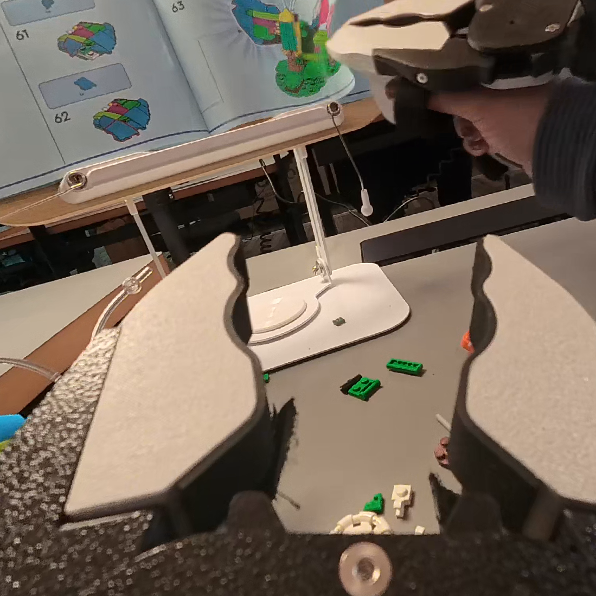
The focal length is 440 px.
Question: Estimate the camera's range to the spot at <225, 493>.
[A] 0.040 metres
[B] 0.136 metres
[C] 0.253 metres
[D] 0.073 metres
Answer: [D]

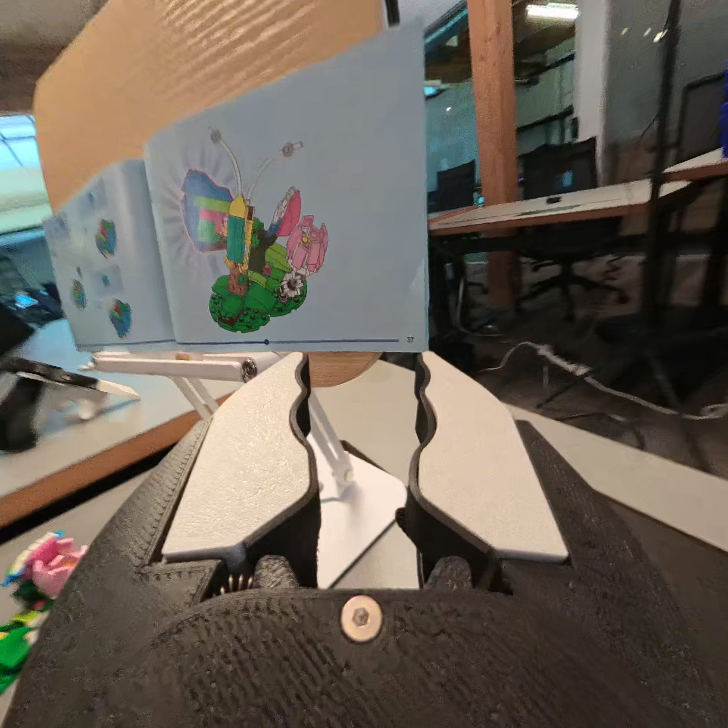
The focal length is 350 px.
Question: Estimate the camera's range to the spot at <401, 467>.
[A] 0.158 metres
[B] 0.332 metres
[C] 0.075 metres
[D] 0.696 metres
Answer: [B]

